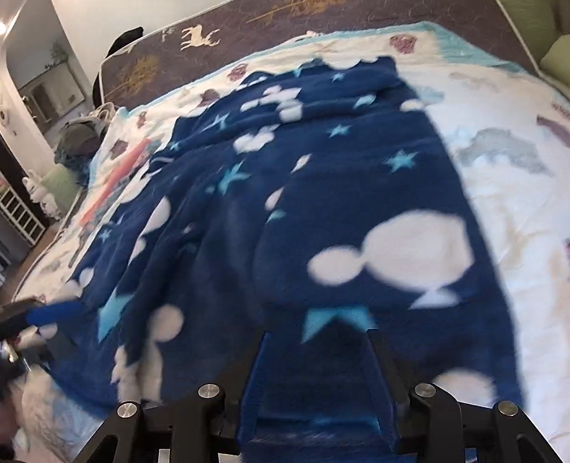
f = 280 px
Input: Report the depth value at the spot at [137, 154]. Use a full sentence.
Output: Relative to the camera, the spot at [137, 154] sits at a depth of 65.2 cm.
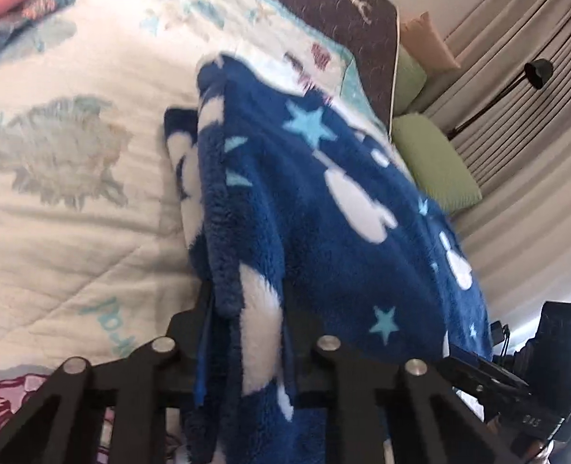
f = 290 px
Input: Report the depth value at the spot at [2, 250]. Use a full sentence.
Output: Relative to the camera, the spot at [2, 250] sits at a depth of 8.8 cm.
